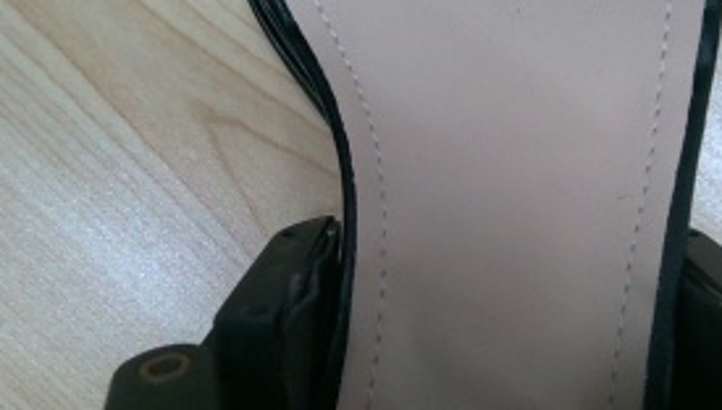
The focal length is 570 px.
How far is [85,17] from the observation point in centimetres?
12.4

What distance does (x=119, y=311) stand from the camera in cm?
12.8

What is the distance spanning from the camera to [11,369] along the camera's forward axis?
0.134 m

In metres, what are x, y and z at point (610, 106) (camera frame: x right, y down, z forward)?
(0.034, -0.014, 0.075)

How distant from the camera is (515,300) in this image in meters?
0.076

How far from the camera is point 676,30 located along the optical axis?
0.074 m

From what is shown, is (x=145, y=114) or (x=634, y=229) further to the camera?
(x=145, y=114)

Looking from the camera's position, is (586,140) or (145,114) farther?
(145,114)

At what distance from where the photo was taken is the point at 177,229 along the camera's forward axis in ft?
0.405

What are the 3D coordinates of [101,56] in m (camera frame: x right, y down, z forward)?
(-0.052, -0.030, 0.124)

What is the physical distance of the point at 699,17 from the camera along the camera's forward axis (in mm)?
73

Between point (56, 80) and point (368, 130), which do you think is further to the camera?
point (56, 80)

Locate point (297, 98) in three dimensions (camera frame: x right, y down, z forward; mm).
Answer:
(-12, -21, 116)

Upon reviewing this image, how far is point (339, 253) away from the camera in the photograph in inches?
3.42

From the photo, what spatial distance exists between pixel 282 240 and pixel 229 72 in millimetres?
45

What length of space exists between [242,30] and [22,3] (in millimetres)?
47

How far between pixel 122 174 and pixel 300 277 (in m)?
0.064

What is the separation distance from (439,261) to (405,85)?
0.025 m

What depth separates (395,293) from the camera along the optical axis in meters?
0.080

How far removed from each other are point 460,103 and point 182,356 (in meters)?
0.048

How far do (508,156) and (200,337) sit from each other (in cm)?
7.9
